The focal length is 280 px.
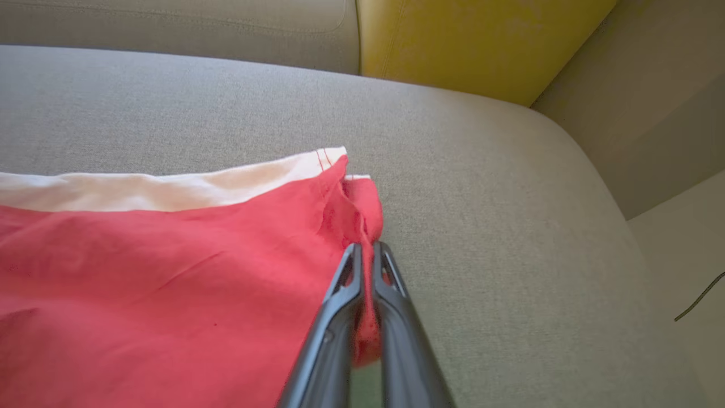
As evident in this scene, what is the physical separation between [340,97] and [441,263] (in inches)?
7.62

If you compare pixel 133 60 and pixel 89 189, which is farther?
pixel 133 60

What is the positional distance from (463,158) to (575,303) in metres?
0.147

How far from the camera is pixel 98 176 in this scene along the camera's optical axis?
181 millimetres

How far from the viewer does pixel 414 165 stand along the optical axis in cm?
24.3

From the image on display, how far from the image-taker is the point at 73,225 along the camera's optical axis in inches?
6.20

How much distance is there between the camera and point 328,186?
19.1cm

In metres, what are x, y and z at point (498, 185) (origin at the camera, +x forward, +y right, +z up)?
(0.249, 0.120, 0.037)

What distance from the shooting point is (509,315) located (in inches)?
7.48

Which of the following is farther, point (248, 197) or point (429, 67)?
point (429, 67)

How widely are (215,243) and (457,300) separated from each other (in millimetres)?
159

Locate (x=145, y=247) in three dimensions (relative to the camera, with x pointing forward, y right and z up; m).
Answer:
(0.159, -0.126, -0.012)

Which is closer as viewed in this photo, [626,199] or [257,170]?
[257,170]

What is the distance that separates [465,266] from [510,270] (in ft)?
0.118

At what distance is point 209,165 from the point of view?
0.211 meters

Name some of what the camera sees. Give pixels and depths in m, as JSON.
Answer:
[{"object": "red shorts", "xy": [170, 271], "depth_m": 0.156}]

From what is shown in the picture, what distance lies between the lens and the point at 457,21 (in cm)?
36.7

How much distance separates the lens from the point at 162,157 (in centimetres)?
20.9
